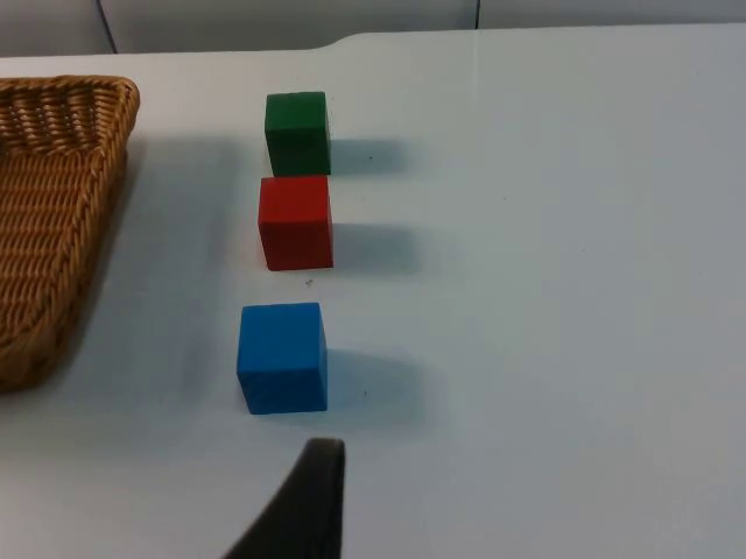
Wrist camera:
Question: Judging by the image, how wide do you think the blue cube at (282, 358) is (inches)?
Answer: about 2.0 inches

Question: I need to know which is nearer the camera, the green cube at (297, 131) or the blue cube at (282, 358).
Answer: the blue cube

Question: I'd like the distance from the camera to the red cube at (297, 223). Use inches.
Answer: about 19.4 inches

